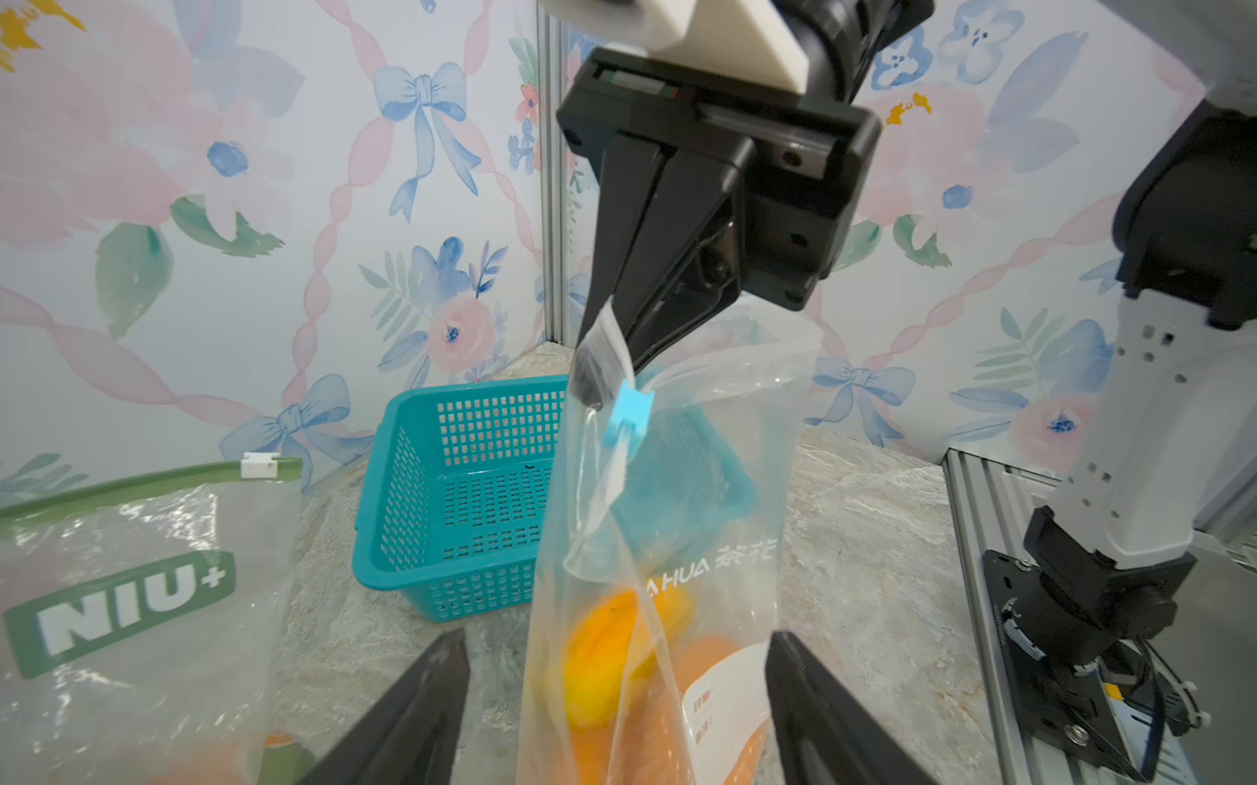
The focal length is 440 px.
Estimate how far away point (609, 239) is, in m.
0.143
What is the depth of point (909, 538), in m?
0.528
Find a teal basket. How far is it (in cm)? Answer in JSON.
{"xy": [462, 489], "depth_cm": 54.7}
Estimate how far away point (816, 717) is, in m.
0.072
